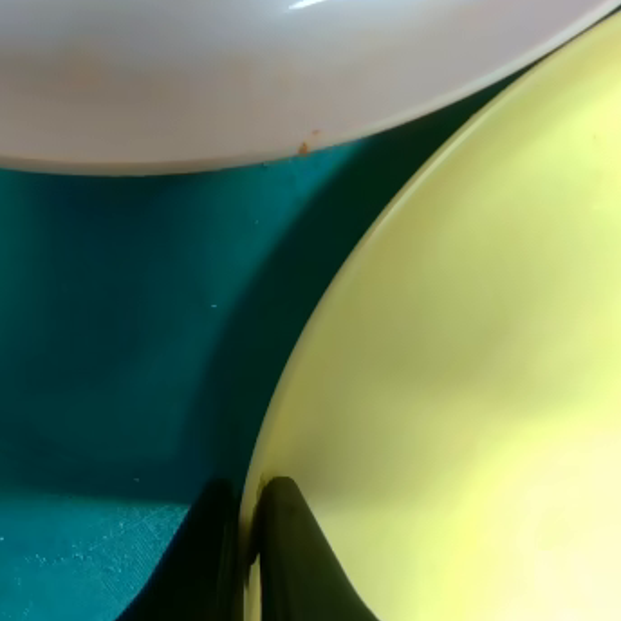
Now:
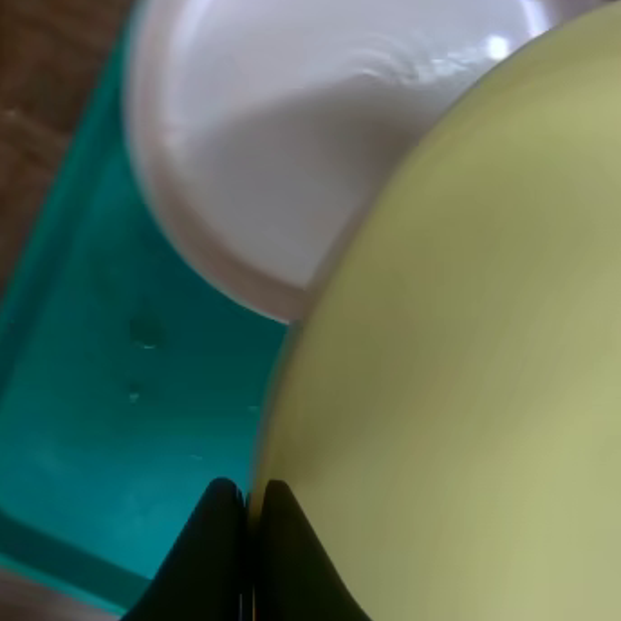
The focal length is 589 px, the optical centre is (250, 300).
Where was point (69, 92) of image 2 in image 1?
out of view
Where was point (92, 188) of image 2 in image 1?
out of view
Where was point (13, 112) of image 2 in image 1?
out of view
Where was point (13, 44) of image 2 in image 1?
out of view
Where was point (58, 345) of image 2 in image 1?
out of view
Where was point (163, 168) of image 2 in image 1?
out of view
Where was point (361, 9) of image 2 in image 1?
out of view
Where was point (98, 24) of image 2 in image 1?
out of view
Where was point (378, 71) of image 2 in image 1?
out of view
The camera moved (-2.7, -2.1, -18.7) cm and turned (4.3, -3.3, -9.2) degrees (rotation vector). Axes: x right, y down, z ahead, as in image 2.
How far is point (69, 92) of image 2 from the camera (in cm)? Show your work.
Match in image 1: out of view, so can't triangulate
Estimated depth ≈ 25.9 cm
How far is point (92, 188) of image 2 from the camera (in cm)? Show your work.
Match in image 1: out of view, so can't triangulate
Estimated depth ≈ 26.3 cm
